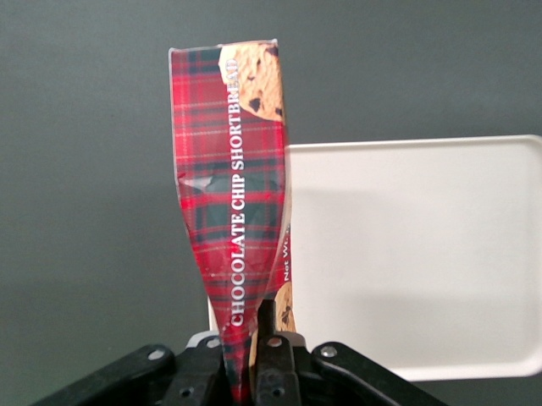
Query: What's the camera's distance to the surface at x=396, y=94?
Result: about 14.1 inches
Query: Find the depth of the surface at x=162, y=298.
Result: about 14.8 inches
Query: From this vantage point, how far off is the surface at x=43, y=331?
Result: about 14.7 inches
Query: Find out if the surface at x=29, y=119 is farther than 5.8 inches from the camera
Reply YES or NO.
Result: YES
